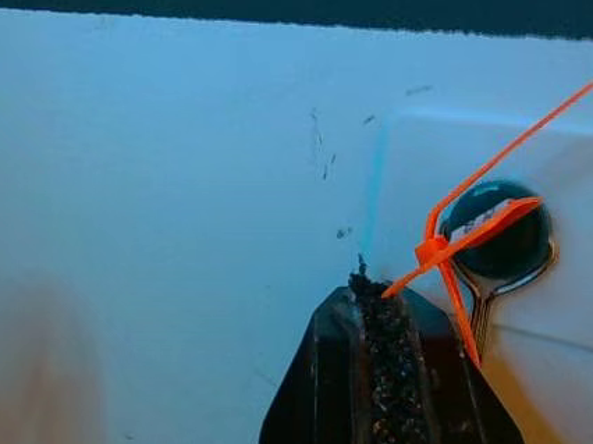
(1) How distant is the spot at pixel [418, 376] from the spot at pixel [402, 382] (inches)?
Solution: roughly 0.1 in
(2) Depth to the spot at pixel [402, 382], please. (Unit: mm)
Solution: roughly 75 mm
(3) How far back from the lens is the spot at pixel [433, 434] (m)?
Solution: roughly 0.068 m
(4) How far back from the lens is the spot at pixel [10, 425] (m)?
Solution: roughly 0.168 m
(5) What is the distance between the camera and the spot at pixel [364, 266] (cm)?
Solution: roughly 11.2 cm
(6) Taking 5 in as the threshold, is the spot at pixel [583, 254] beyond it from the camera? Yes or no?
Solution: no
